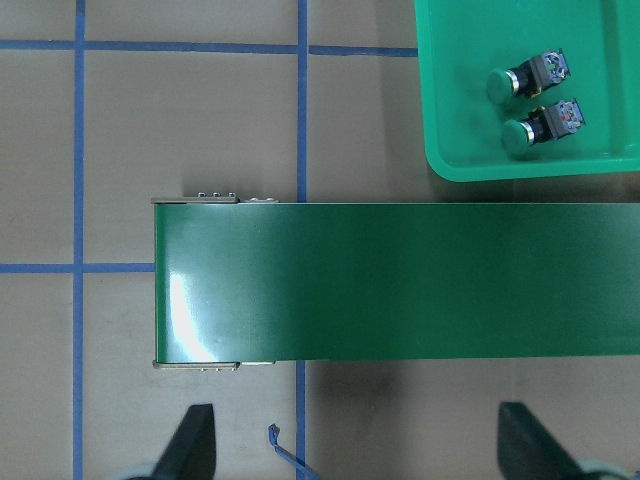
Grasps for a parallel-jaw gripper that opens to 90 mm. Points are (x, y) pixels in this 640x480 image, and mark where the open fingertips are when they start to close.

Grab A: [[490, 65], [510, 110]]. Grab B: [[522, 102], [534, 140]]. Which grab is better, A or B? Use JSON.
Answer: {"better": "A", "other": "finger_hits_object"}

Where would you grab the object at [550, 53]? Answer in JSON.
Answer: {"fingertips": [[486, 93], [564, 87]]}

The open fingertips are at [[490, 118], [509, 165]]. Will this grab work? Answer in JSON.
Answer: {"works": false, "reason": "slips"}

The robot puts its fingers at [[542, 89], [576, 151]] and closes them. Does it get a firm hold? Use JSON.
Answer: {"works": false, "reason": "blocked"}

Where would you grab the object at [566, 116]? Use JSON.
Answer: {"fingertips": [[531, 105], [548, 147]]}

